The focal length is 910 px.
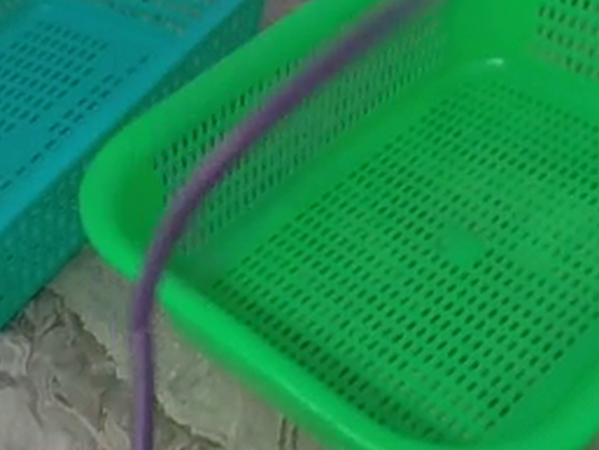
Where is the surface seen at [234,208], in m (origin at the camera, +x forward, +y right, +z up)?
(0.538, -0.039, 0.009)

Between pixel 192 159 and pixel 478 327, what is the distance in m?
0.177

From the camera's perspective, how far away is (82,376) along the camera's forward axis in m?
0.479

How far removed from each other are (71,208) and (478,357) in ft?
0.755

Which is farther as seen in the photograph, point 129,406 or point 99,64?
point 99,64

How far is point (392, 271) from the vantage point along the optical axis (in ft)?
1.734

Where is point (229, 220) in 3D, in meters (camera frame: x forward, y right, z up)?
(0.537, -0.041, 0.002)

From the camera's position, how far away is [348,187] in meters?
0.578

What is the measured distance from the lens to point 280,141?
54.9 cm

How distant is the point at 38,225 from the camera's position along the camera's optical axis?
0.468 m

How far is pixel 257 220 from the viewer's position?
55.0 cm

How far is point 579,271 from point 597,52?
16.0cm

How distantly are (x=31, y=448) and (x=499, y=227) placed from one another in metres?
0.294

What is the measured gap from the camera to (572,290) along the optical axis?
521 mm

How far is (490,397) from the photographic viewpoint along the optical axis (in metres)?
0.470

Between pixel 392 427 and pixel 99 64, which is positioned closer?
pixel 392 427
